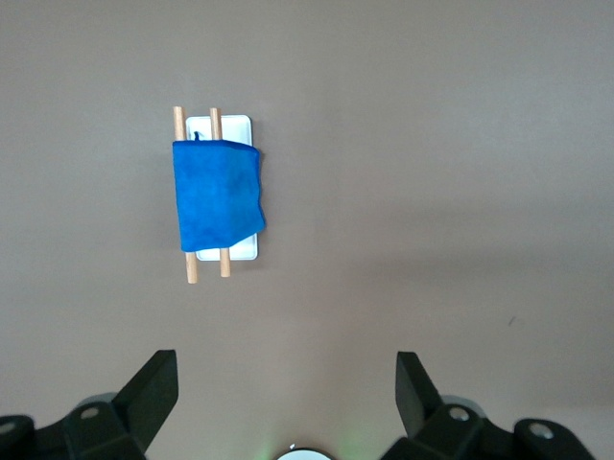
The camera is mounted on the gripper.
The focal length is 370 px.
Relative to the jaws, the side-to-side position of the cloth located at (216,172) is 0.119 m to the left.
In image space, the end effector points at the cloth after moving up.
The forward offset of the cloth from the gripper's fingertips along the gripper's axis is 0.356 m.
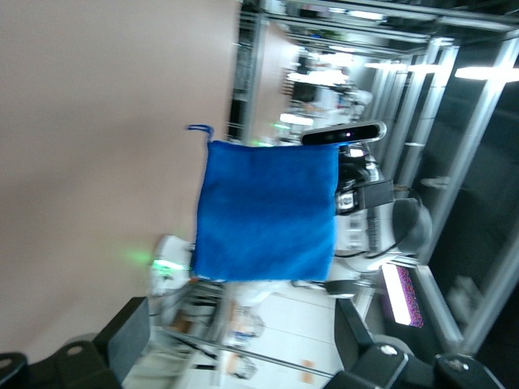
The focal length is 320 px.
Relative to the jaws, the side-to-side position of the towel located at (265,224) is 0.013 m to the right.
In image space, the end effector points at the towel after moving up.
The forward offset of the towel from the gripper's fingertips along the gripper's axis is 0.139 m.
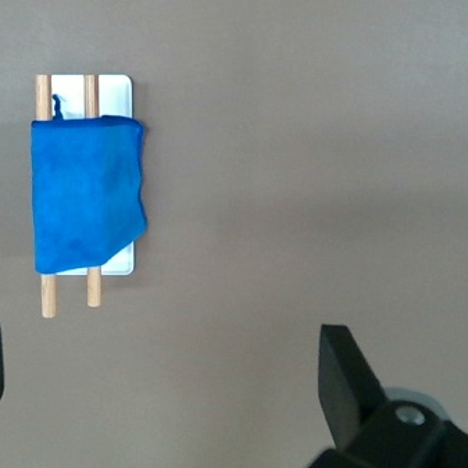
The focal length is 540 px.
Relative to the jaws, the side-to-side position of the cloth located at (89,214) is 0.095 m to the left.
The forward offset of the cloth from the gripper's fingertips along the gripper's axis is 0.373 m.
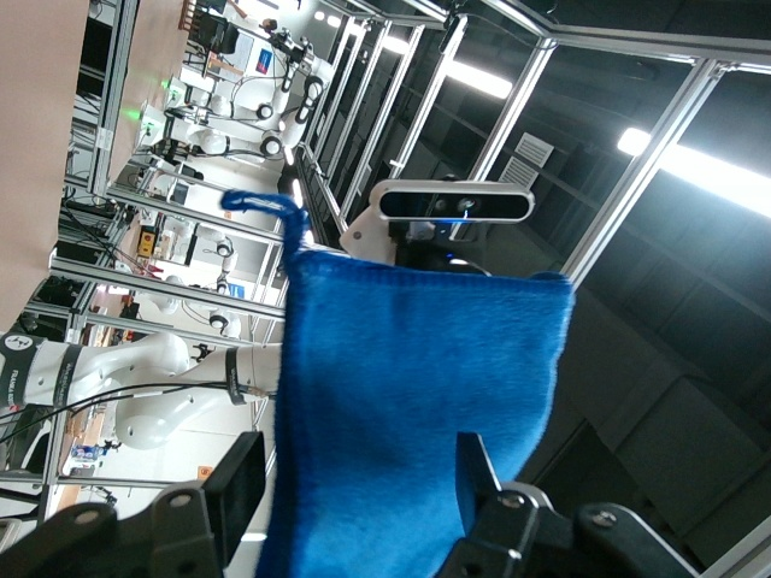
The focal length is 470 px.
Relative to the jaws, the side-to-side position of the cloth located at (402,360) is 0.015 m to the right.
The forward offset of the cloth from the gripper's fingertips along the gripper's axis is 0.012 m.
